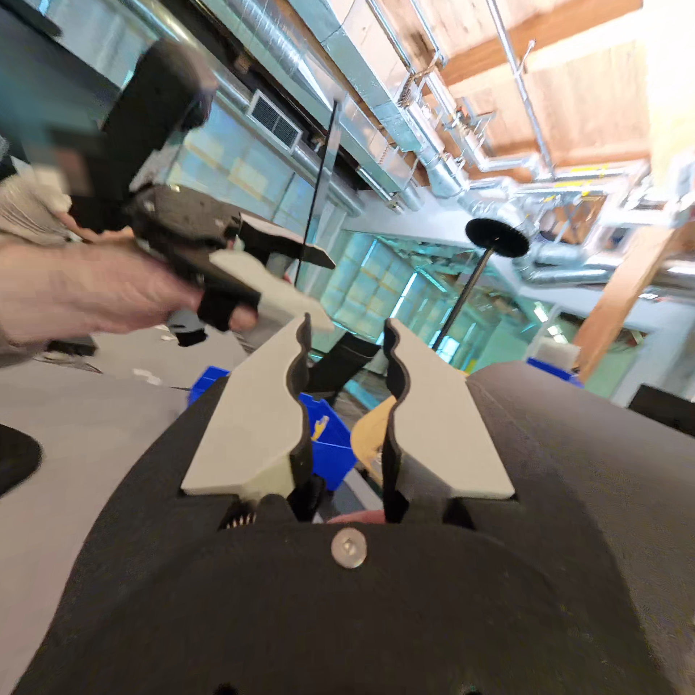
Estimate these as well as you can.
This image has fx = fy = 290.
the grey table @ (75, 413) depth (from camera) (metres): 0.429
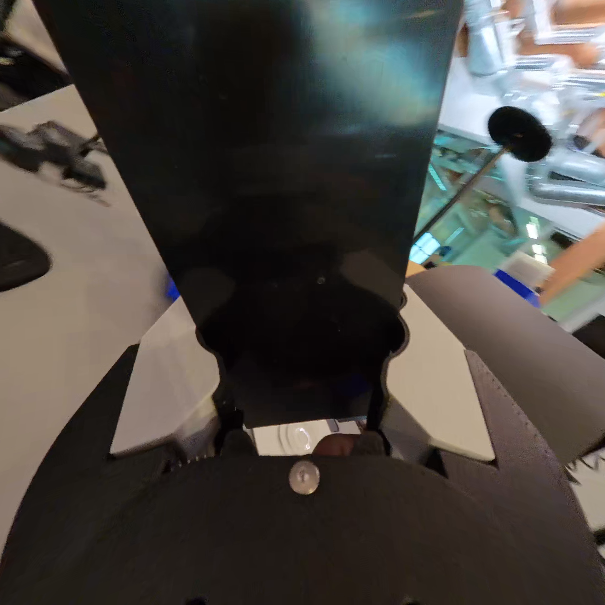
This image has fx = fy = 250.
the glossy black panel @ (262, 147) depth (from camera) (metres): 0.058
